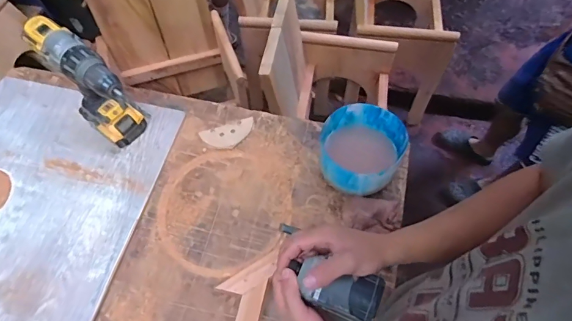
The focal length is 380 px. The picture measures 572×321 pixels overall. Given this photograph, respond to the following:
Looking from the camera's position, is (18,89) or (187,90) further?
(187,90)

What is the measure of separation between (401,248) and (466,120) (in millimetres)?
1848

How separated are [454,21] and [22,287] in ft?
8.863

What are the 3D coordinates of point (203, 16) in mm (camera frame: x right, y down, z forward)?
(-326, -570, 1490)

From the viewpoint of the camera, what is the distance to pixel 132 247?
72.6 cm

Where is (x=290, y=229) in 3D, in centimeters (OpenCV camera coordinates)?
(0.9, 13.4, 73.2)

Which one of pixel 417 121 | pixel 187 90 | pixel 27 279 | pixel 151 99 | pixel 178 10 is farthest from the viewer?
pixel 417 121

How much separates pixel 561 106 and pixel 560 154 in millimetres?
800

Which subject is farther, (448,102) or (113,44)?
(448,102)

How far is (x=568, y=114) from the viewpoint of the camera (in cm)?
100.5

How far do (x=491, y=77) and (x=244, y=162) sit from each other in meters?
1.986

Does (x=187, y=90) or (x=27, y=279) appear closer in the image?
(x=27, y=279)

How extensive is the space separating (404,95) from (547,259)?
2.003 meters

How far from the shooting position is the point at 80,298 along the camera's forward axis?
26.57 inches

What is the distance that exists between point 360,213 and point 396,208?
67 millimetres

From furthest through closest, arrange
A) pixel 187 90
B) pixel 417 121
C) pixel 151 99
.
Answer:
pixel 417 121, pixel 187 90, pixel 151 99

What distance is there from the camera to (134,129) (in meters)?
0.810

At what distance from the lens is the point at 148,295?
0.690 m

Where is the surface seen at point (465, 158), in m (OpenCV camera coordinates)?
(0.902, -0.011, 1.901)

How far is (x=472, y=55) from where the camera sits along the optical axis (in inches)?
90.93

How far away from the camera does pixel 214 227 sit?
74.2 cm

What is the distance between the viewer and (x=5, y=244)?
2.400ft

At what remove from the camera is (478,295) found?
33.2 cm
